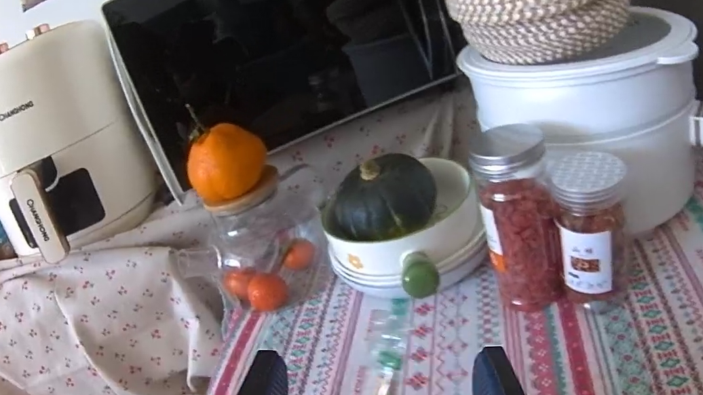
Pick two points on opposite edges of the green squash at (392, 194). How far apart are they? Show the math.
Actual span ≈ 10.9 cm
Edge pixels: (326, 213), (435, 183)
Span in the image = √((435 − 326)² + (213 − 183)²) = 113 px
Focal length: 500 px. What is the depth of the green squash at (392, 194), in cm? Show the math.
Distance = focal length × actual span ÷ span in the image = 500 × 10.9 ÷ 113 = 48.2 cm
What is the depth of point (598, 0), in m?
0.346
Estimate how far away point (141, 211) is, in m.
0.627
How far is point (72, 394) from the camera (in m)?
0.568
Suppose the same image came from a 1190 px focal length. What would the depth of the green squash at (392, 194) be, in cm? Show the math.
Distance = focal length × actual span ÷ span in the image = 1190 × 10.9 ÷ 113 = 114.8 cm
